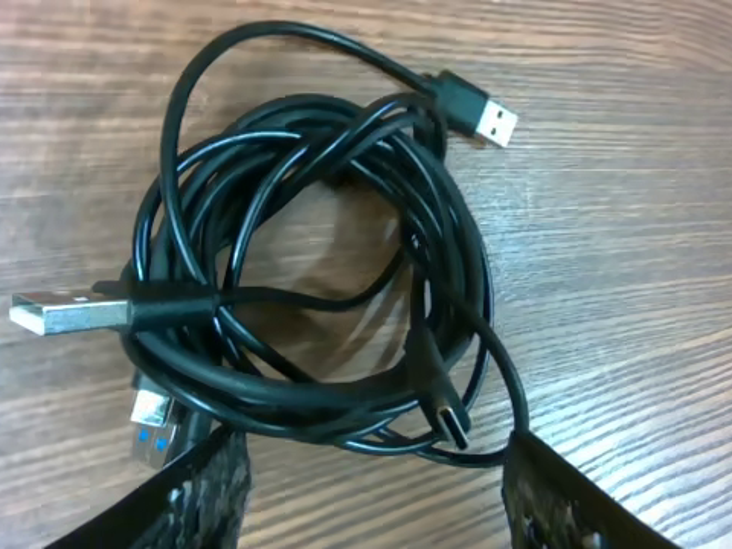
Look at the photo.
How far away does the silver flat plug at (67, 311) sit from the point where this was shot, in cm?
8.5 cm or so.
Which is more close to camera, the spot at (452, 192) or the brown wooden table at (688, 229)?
The spot at (452, 192) is closest.
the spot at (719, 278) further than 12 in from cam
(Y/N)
N
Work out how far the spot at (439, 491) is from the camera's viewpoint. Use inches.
Approximately 6.6 in.
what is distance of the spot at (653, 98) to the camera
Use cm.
That's 19.7 cm.
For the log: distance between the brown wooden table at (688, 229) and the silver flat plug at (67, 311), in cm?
Approximately 23.1 cm.
